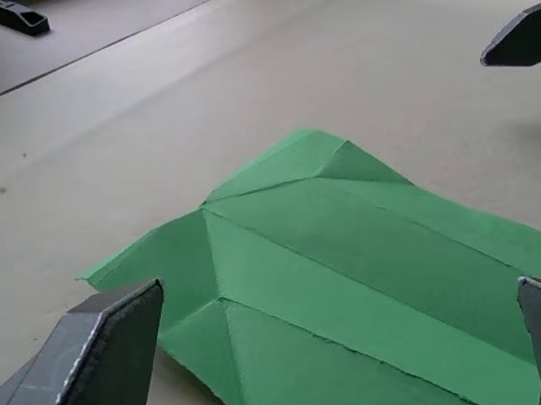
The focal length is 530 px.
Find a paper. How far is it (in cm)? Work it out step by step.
Pixel: (342, 300)
Edges: (159, 228), (539, 403)
Apparent size = √((539 − 159)² + (403 − 228)²) = 418 px
Real size ≈ 15.4 cm
Distance from the camera = focal length × real size ÷ apparent size = 530 × 15.4 ÷ 418 = 19.5 cm
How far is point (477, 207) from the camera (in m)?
0.244
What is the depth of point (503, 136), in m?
0.285
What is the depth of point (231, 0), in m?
0.385
